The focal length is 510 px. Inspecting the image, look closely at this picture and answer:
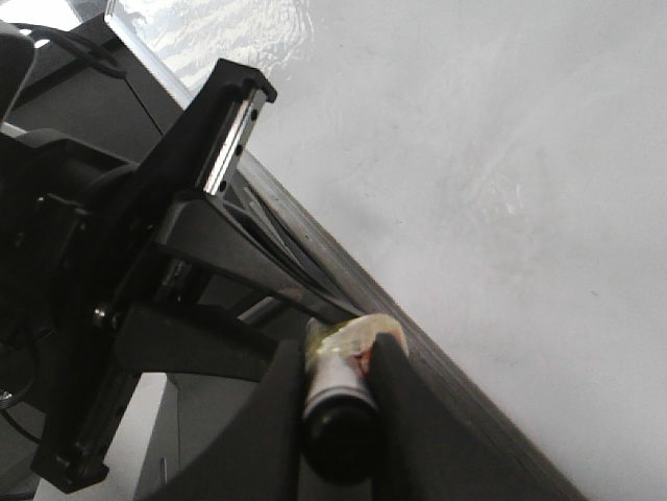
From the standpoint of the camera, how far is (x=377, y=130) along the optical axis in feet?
1.010

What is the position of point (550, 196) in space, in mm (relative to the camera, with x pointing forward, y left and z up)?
(223, -93, 19)

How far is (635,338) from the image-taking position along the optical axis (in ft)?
0.633

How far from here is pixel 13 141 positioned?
169 millimetres

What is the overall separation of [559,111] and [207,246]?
0.162 m

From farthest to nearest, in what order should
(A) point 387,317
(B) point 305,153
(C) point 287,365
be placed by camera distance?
(B) point 305,153 → (A) point 387,317 → (C) point 287,365

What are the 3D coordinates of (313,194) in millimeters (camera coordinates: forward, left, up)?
(349, 17, 31)

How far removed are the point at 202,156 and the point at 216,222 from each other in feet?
0.106

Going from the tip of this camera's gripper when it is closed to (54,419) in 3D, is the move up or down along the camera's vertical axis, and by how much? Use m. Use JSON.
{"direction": "down", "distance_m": 0.029}

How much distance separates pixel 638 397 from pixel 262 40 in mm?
368

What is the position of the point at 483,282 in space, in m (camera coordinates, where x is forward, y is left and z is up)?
(0.243, -0.069, -0.020)

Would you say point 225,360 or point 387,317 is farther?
point 225,360

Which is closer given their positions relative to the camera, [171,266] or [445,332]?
[171,266]

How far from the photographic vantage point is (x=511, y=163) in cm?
23.9

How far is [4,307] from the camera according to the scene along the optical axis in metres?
0.174

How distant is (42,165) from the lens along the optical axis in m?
0.171

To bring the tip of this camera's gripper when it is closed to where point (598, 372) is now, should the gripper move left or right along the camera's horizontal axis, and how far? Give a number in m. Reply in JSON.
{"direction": "right", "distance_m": 0.101}

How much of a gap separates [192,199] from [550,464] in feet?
0.579

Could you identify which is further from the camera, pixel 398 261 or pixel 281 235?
pixel 281 235

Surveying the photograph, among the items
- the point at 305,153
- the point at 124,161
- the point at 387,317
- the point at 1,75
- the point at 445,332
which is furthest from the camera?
the point at 305,153

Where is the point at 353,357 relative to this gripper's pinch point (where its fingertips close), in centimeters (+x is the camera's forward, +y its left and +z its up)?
(-1.0, -0.3, 0.7)

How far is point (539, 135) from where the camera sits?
23.0cm

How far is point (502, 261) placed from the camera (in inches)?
9.31

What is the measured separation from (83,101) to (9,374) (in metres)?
0.813

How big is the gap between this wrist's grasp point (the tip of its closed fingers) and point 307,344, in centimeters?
1.1

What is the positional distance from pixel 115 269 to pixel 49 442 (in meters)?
0.067

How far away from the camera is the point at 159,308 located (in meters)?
0.165
